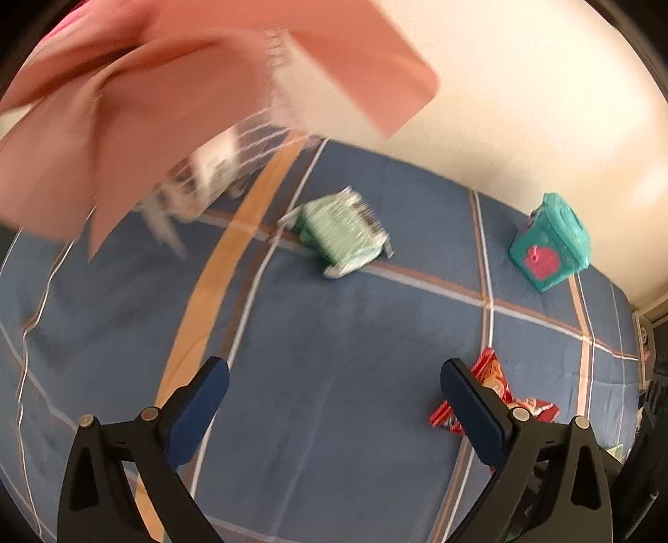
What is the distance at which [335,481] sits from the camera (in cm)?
12.9

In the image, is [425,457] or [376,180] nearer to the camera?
[425,457]

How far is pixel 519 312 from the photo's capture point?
0.664 feet

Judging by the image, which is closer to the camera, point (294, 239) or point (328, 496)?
point (328, 496)

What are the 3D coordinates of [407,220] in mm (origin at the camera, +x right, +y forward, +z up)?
(68, 221, 60)

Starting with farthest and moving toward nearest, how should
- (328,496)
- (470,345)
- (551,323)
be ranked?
(551,323)
(470,345)
(328,496)

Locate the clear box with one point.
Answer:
[201,184]

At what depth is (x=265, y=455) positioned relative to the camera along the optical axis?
13.0 centimetres

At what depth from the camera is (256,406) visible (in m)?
0.14

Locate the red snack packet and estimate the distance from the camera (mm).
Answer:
(493, 380), 156 mm

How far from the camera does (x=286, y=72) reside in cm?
18.5

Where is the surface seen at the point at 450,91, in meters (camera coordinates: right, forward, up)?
(0.114, 0.174, 0.189)

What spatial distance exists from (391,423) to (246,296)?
0.13 m

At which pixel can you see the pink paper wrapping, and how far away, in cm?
(167, 105), 6.7 cm

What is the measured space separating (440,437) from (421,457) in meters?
0.02

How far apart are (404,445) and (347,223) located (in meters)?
0.16

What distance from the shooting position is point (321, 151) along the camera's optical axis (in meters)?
0.24

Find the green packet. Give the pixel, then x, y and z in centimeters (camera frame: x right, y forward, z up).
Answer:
(342, 234), at (0.7, 17.3, 3.6)

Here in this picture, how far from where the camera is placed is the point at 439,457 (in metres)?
0.14

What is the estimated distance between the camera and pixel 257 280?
174mm

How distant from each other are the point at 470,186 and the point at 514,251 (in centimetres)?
9.7
